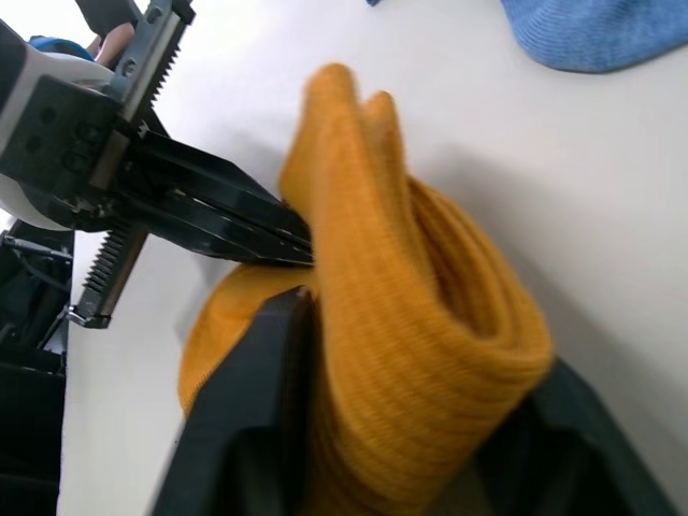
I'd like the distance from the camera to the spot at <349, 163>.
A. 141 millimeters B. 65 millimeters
B.
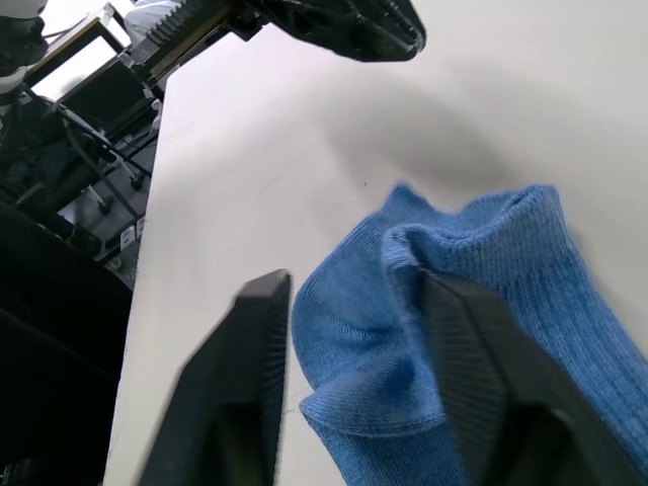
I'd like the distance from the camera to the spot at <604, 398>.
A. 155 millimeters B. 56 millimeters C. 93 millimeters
C.
